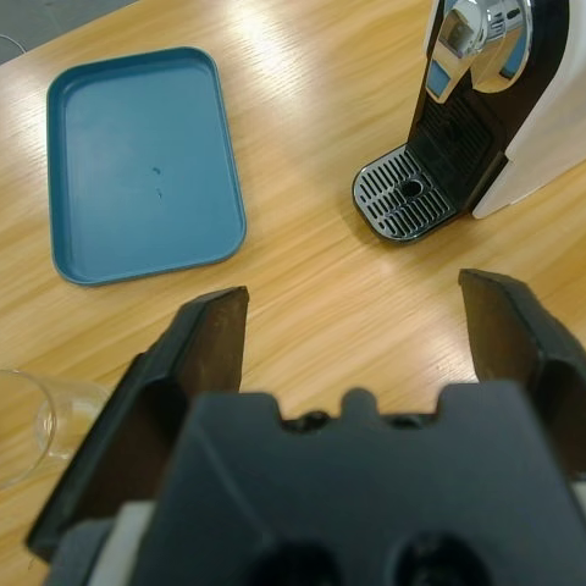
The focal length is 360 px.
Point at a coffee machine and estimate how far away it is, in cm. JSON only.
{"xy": [534, 82], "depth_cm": 19.1}
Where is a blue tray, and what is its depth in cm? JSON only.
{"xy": [147, 202], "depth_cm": 33.7}
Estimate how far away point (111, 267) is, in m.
0.323
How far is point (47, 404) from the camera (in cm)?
29.7
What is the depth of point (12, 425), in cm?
29.3
